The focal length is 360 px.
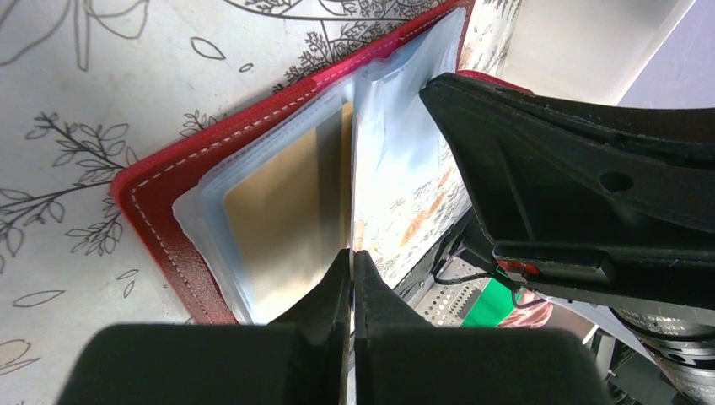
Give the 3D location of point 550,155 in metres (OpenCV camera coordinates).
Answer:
(0.068, -0.018, 0.128)

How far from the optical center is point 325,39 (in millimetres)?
102

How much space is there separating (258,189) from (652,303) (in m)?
0.137

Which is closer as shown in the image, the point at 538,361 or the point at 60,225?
the point at 538,361

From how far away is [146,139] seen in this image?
0.075 meters

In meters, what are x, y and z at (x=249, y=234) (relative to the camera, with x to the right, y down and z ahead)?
(-0.033, 0.009, 0.109)

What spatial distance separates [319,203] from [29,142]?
8.7 centimetres

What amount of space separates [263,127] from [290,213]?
35 millimetres

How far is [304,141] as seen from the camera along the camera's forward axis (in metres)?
0.111

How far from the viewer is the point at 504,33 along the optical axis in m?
0.232

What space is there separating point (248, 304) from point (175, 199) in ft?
0.178

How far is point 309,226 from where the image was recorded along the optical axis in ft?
0.450

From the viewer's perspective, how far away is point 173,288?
10.4cm

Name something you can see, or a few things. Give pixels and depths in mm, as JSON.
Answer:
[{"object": "tucked gold card", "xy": [279, 219], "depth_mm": 119}]

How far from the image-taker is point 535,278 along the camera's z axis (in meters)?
0.161

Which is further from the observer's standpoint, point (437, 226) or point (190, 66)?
point (437, 226)

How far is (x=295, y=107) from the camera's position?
4.00 inches

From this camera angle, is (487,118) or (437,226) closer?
(487,118)
